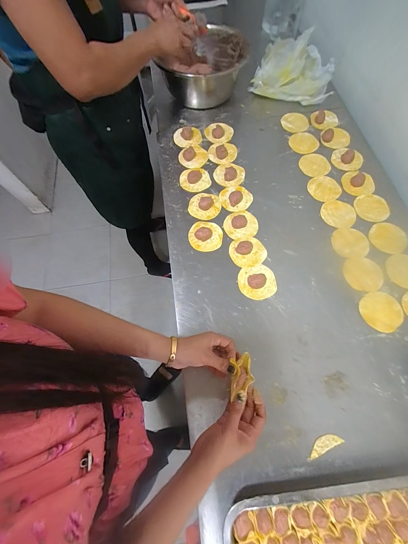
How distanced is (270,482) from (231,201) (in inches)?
22.04

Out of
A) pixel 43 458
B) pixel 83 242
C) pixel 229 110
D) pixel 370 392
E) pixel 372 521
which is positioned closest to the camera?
pixel 43 458

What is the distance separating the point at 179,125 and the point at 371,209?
0.58 meters

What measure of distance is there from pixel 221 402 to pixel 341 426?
0.696 feet

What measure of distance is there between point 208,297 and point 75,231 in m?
1.27

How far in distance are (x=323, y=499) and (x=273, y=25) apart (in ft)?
4.18

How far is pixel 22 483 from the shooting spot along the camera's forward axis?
0.16 metres

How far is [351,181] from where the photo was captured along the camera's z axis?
2.019 feet

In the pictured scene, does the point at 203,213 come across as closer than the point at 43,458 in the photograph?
No

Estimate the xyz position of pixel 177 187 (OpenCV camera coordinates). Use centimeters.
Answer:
(-7.0, -22.7, 62.8)

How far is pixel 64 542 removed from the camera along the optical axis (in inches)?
6.50

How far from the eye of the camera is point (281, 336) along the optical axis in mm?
477

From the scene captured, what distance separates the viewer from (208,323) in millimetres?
493

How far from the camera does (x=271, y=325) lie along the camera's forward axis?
1.595ft

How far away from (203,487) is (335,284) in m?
0.43

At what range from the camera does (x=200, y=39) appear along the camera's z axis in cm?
68.9

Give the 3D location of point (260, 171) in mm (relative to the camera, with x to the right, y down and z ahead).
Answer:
(156, -277, 649)

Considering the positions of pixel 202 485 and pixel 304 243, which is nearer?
pixel 202 485

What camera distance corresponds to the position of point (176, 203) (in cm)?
61.1

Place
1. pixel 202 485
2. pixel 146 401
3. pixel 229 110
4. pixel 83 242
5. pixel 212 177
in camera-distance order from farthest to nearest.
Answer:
pixel 83 242 > pixel 146 401 > pixel 229 110 > pixel 212 177 > pixel 202 485

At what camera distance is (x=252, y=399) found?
396 mm

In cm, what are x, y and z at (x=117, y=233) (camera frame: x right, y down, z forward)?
(-53.0, -23.8, 144.2)

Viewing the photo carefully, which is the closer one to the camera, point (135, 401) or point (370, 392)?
point (135, 401)
